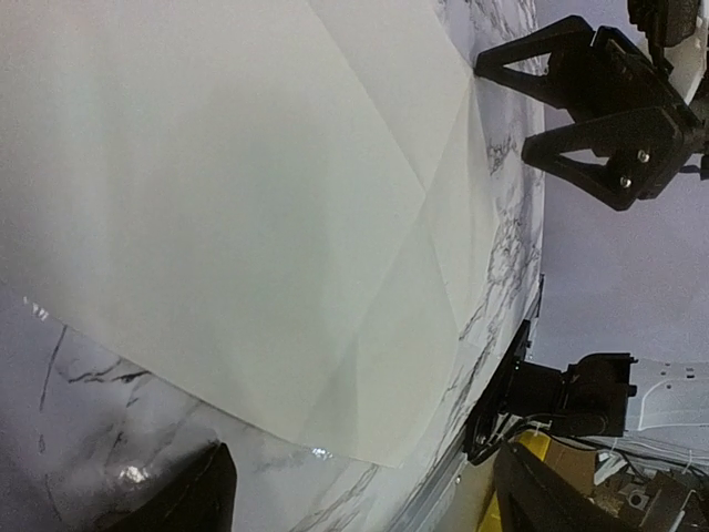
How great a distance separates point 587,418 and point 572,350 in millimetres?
290

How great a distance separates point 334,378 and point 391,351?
0.039m

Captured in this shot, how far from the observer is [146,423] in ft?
0.245

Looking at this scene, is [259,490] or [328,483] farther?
[328,483]

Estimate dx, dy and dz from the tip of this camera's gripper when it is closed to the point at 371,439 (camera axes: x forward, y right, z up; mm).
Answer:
(71, 4, -24)

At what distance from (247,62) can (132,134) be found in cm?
3.6

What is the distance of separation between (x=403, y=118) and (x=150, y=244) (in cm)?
11.0

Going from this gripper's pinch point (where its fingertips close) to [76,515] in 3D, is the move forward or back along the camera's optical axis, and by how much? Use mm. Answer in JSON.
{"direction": "back", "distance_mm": 35}

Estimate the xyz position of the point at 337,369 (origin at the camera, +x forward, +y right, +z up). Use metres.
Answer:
(0.133, -0.009, -0.035)

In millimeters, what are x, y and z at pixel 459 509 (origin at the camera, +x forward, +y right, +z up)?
(383, 118, -285)

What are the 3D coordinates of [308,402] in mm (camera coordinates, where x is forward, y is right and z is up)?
(123, -18, -44)

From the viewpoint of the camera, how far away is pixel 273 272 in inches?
4.00

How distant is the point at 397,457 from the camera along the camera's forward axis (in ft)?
0.631

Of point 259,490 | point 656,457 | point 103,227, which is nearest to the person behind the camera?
point 103,227

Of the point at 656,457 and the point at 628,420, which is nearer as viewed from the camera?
the point at 628,420

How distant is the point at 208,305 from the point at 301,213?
3.8cm

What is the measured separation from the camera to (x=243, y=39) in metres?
0.078

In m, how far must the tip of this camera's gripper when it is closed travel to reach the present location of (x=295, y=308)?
0.051

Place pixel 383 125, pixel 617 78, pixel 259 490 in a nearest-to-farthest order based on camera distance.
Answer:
1. pixel 259 490
2. pixel 383 125
3. pixel 617 78

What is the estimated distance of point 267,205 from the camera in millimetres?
96

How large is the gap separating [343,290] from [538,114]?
362 mm

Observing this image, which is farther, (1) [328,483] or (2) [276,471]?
(1) [328,483]

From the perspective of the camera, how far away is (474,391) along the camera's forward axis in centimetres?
29.5

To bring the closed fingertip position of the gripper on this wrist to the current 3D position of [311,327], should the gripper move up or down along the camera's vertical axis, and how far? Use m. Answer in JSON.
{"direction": "up", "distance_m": 0.036}

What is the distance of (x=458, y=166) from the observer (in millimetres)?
191

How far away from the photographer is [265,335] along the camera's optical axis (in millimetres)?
103

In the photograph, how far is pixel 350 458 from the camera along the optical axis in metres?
0.152
